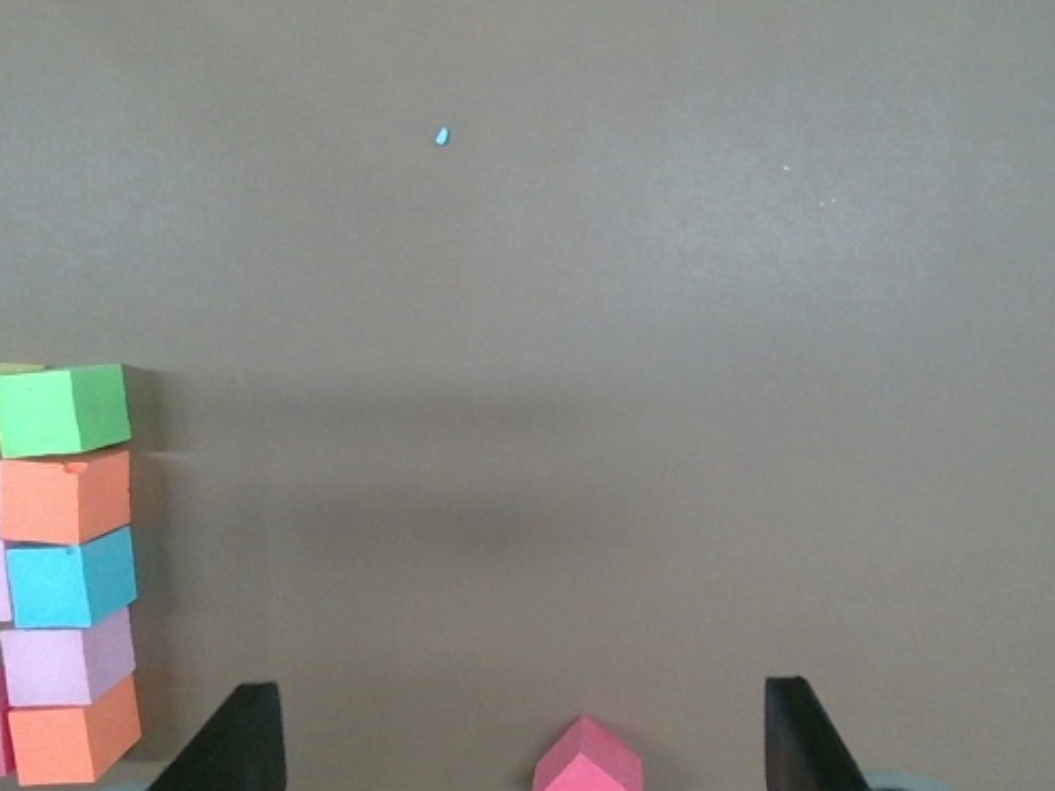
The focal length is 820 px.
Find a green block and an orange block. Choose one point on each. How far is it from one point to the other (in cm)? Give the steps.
Green block: pixel (68, 410), depth ≈ 57.3 cm
Orange block: pixel (62, 743), depth ≈ 60.6 cm
Offset across the image ≈ 25.0 cm
Depth offset = 60.6 − 57.3 = 3.3 cm
Distance = √(offset across the image² + depth offset²) = √(25.0² + 3.3²) = 25.2 cm
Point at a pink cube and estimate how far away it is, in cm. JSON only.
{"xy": [586, 779], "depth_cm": 58.9}
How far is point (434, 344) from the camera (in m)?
0.617
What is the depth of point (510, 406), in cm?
61.9
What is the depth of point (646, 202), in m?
0.594
